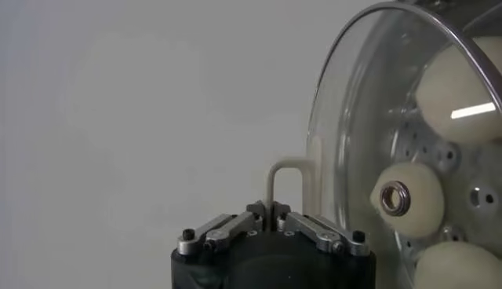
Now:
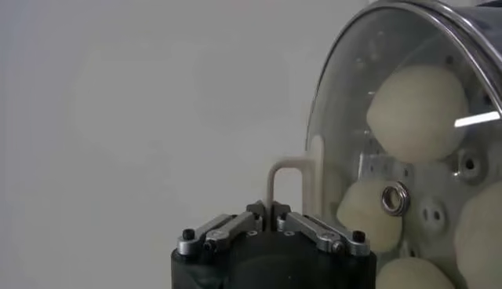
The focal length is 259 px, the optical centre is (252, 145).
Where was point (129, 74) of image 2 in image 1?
[149, 58]
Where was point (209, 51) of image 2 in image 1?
[229, 35]
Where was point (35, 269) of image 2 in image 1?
[60, 250]
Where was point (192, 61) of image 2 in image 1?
[212, 45]
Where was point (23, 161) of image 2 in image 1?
[46, 144]
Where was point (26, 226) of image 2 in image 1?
[50, 208]
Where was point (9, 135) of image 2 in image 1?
[32, 118]
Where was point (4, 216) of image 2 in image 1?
[29, 197]
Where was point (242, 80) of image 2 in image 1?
[263, 65]
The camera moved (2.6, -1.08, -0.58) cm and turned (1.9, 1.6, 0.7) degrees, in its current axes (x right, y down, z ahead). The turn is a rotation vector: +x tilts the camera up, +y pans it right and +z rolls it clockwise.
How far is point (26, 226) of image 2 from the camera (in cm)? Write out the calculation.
In image 1: (50, 208)
Lens distortion: small
With the camera's turn undone = (50, 208) rotated by (-1.9, -1.6, -0.7) degrees = (37, 221)
Shift in x = 37 − 26 = 11 px
Pixels from centre = 37 − 252 = -215 px
Depth = (focal length × move right − pixels from centre × move ahead) ÷ shift = (259 × 2.6 − (-215) × (-0.58)) ÷ 11 = (673.4 − 124.7) ÷ 11 = 548.7 ÷ 11 = 49.9 cm
